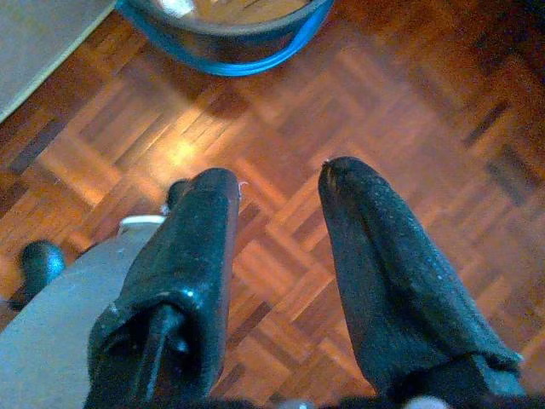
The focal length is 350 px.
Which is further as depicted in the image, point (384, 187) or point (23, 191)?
point (23, 191)

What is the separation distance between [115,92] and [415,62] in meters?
0.566

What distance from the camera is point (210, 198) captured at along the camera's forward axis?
72 millimetres

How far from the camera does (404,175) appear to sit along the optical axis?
68.0 cm

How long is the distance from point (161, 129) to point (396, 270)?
634 millimetres

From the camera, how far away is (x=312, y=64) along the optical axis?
63.9 cm

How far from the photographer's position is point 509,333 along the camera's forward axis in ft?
2.464

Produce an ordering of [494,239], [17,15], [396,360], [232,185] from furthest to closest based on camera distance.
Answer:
[494,239]
[17,15]
[232,185]
[396,360]

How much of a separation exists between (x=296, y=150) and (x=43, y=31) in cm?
45.0

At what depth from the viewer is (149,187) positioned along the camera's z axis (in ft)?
2.104

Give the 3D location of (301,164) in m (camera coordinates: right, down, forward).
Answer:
(0.056, -0.074, 0.659)

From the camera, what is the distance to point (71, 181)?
0.629m

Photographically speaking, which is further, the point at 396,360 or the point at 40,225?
the point at 40,225

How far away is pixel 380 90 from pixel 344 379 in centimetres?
58.5

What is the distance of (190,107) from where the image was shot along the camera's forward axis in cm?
63.4

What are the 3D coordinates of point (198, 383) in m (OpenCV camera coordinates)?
(-0.014, 0.033, 0.064)

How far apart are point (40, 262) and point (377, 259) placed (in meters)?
0.702

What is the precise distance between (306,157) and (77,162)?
42.1 centimetres

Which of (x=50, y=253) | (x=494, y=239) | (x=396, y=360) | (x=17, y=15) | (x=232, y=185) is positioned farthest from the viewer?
(x=494, y=239)

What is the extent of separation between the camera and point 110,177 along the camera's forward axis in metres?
0.631

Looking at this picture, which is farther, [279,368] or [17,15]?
[279,368]

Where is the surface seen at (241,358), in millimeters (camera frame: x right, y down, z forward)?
(-60, 309, 685)

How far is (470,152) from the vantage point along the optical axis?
68.8 centimetres
